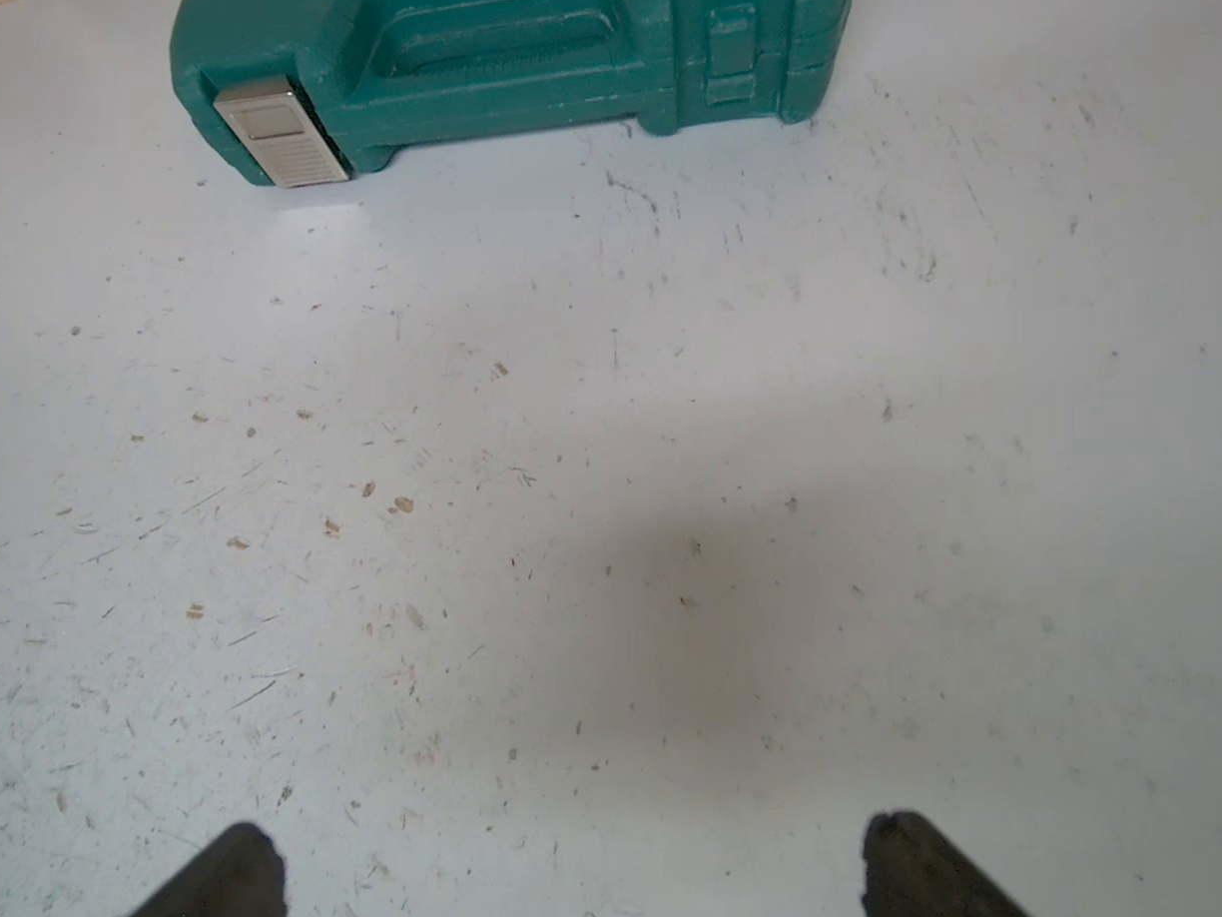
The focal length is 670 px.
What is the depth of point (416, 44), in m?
0.261
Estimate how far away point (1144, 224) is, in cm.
21.8
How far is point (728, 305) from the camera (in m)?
0.233
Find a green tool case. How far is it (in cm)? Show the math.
Pixel: (381, 22)
Endpoints: (172, 40), (838, 40)
Span in the image = 838 - 172 = 666 px
Actual span ≈ 23.7 cm
Distance from the camera = focal length × actual span / span in the image = 670 × 23.7 / 666 = 23.8 cm
